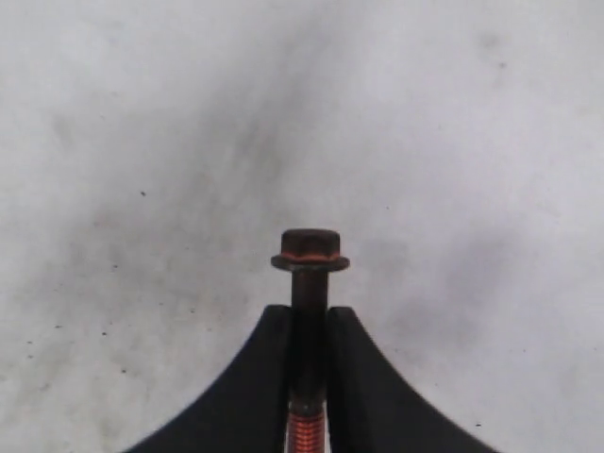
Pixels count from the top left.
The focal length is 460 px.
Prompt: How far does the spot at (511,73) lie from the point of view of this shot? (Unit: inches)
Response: 7.2 inches

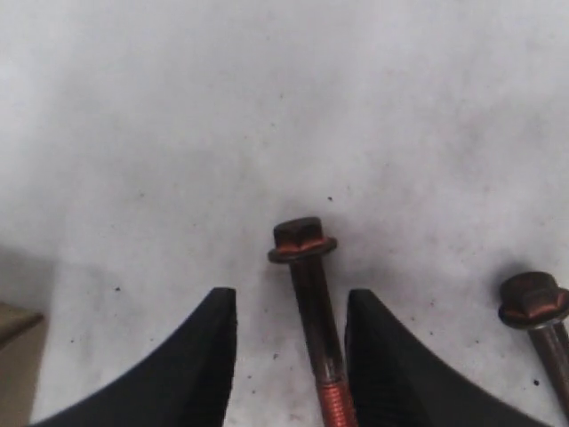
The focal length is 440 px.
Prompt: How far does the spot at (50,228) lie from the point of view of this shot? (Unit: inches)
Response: 5.5 inches

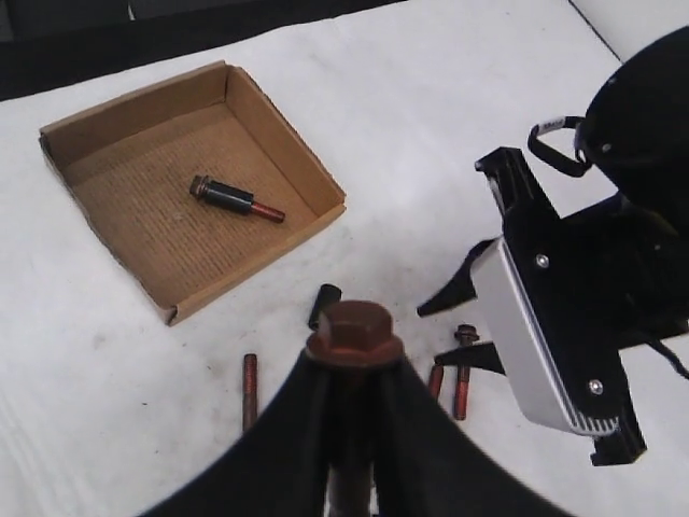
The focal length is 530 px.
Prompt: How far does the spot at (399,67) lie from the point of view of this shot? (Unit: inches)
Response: 22.2 inches

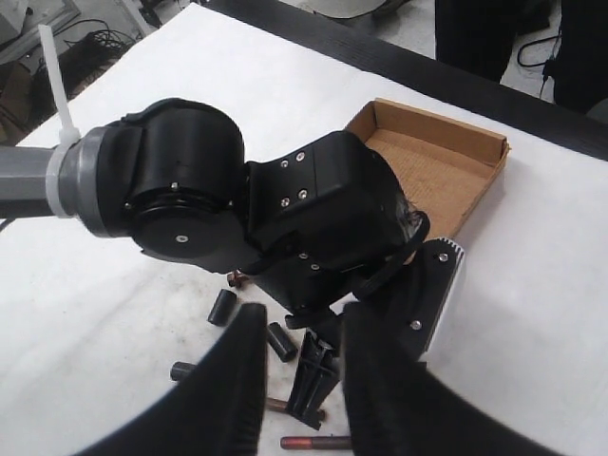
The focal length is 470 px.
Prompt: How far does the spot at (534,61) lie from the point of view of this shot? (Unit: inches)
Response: 59.0 inches

